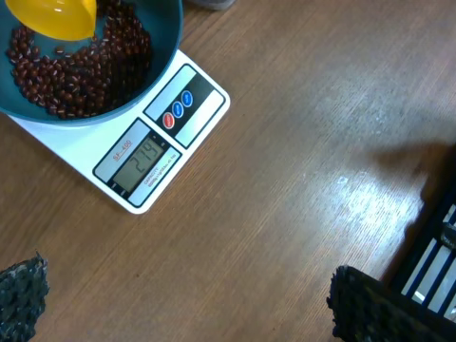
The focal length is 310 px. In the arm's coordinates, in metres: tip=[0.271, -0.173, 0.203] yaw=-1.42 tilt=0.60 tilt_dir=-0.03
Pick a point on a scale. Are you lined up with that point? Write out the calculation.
Scale: pixel (129, 151)
Going straight down, the gripper lands at: (166, 234)
Gap right in the picture: about -0.038 m
Gap up in the picture: about 0.079 m
Picture right, in the arm's axes = (cos(yaw), sin(yaw)) = (cos(-1.42), sin(-1.42)) = (0.150, -0.989)
Picture up, in the arm's axes = (-sin(yaw), cos(yaw)) = (0.989, 0.150)
Move = gap right * picture right + gap up * picture up = -0.038 * (0.150, -0.989) + 0.079 * (0.989, 0.150) = (0.072, 0.049) m
New position = tip + move = (0.271, -0.173) + (0.072, 0.049) = (0.343, -0.124) m
Length of the move = sqrt(0.072^2 + 0.049^2) = 0.087 m
Lined up (within 0.02 m)? 0.087 >= 0.02, so no
